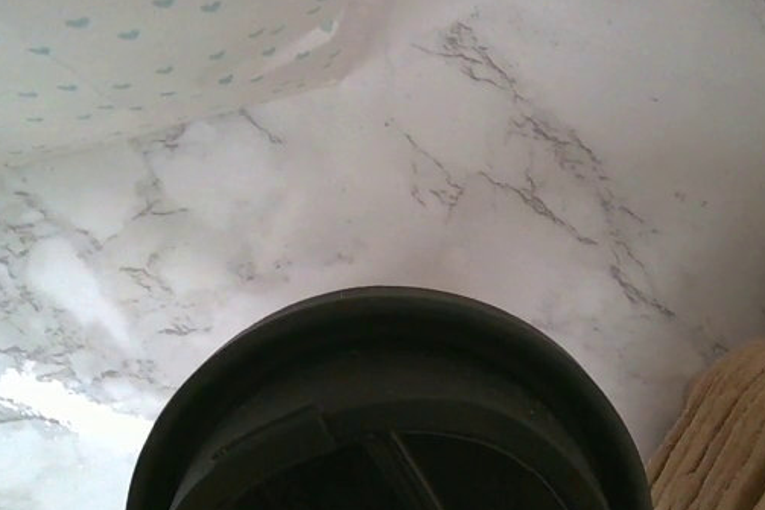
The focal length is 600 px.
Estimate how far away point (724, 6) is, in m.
0.199
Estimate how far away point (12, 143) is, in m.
0.152
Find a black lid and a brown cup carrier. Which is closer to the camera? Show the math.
Black lid: pixel (390, 487), depth ≈ 7.9 cm
Brown cup carrier: pixel (761, 468), depth ≈ 14.2 cm
Depths: 7.9 < 14.2
Closer to the camera: black lid
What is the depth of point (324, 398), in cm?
7.8
